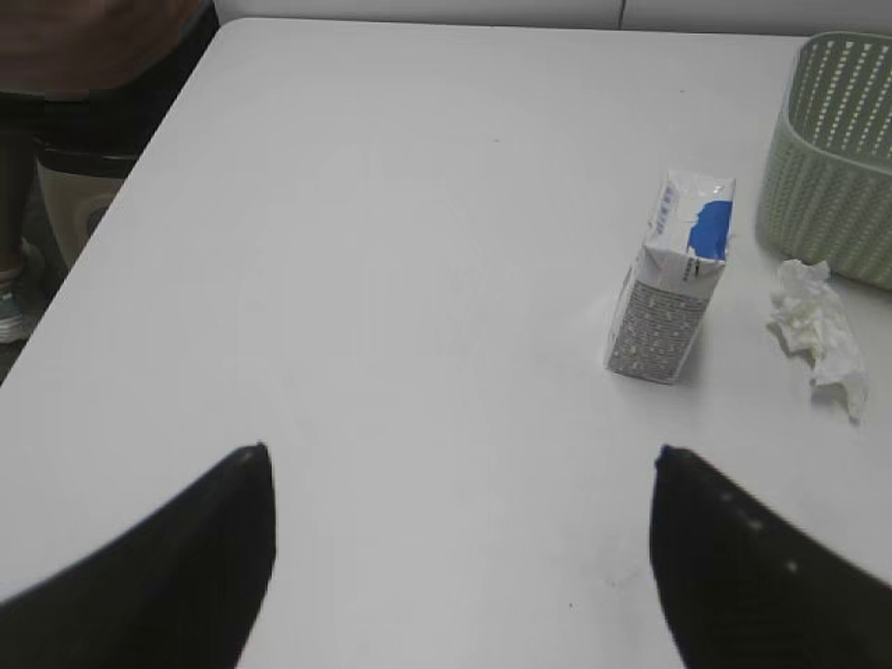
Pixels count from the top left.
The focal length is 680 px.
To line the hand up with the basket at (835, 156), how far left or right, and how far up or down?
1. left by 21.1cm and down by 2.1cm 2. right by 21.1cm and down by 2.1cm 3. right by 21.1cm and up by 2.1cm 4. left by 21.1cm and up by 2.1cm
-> 3
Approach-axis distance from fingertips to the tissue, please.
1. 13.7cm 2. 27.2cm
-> 2
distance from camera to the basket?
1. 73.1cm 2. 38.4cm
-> 2
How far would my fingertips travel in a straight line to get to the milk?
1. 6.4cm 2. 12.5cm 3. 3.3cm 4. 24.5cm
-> 4
